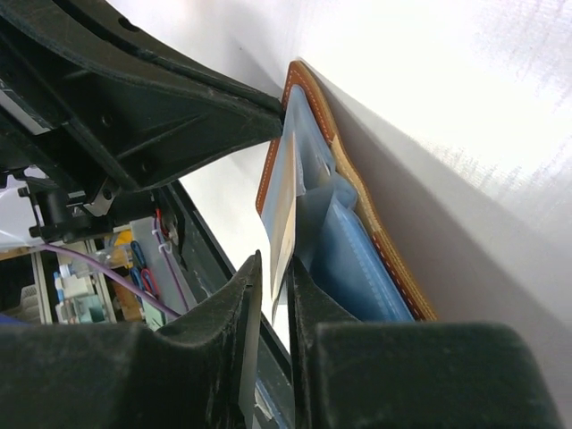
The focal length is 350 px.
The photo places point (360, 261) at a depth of 11.2 centimeters.
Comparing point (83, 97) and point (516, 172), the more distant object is point (83, 97).
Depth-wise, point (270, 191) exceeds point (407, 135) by 7.8 centimeters.
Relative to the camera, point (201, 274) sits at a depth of 41.2 centimeters.
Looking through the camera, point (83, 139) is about 15.5 centimeters away.
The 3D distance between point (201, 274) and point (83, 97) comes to 29.0 centimeters.
